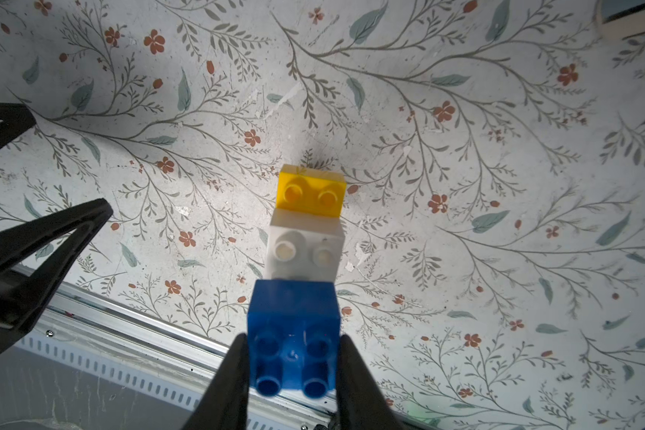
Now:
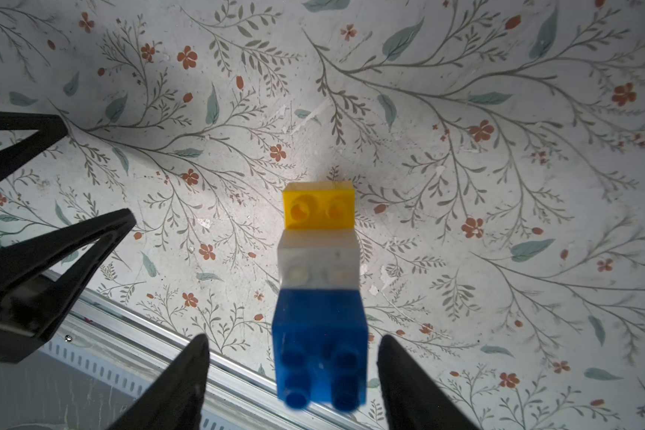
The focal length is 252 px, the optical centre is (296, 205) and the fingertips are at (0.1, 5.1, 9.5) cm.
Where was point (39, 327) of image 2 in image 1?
[18, 319]
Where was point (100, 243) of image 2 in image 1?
[75, 234]
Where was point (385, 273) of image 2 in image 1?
[359, 250]
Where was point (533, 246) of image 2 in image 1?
[491, 218]
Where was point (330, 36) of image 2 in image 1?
[298, 20]
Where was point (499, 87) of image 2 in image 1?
[458, 69]
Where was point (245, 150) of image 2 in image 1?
[219, 136]
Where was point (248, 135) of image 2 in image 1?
[221, 121]
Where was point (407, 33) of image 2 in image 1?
[373, 16]
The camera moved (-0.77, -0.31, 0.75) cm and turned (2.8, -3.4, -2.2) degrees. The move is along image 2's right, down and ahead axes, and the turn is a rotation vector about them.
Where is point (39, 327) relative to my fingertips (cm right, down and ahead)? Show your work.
Same point in image 1: (18, 319)
Lens distortion: small, but non-square pixels can throw off triangulation
Estimated depth ≈ 13.5 cm
Right of the camera ≈ -13.8 cm
Down from the camera ≈ 6.2 cm
From the fingertips = (right, down, depth) - fingertips = (-13.8, 6.2, 13.5) - (0.1, 5.1, 9.5) = (-13.9, 1.1, 4.0) cm
Between the fingers? no
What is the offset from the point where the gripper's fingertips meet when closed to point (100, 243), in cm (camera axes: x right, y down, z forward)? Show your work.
Same point in image 1: (75, 234)
Lens distortion: small
Without the rotation = (75, 234) rotated by (-2.8, 3.4, 2.2) degrees = (98, 237)
Disparity in y = 237 - 243 = -6 px, too small to triangulate
Estimated depth ≈ 15.3 cm
Right of the camera ≈ -11.9 cm
Down from the camera ≈ 2.1 cm
From the fingertips = (right, down, depth) - fingertips = (-11.9, 2.1, 15.3) - (0.1, 5.1, 9.5) = (-12.0, -3.0, 5.8) cm
Between the fingers? no
